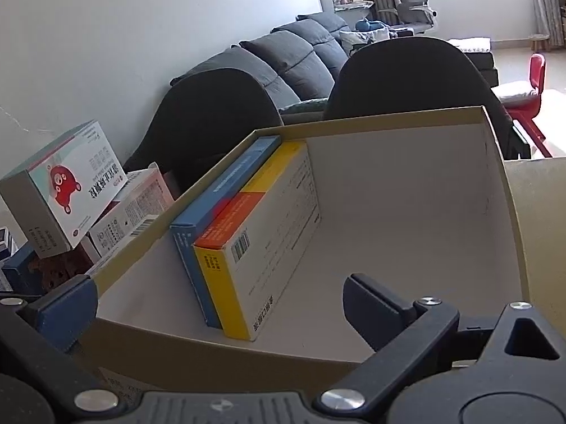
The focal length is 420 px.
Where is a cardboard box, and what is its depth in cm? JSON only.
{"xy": [55, 194], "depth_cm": 32.2}
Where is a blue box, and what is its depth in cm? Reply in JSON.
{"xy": [187, 227], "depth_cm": 30.5}
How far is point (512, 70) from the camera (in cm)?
294.6
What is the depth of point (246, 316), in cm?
31.3
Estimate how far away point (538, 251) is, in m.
0.245
